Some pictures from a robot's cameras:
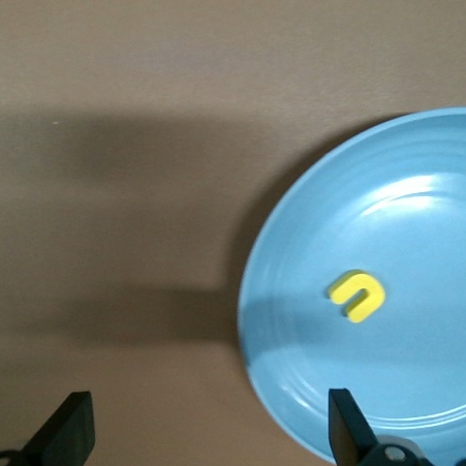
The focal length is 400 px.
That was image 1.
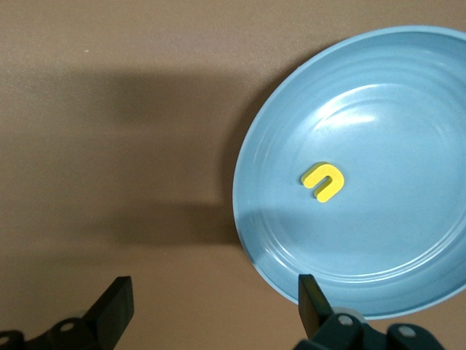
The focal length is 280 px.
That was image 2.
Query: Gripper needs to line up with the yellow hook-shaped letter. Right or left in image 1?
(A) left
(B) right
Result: (B) right
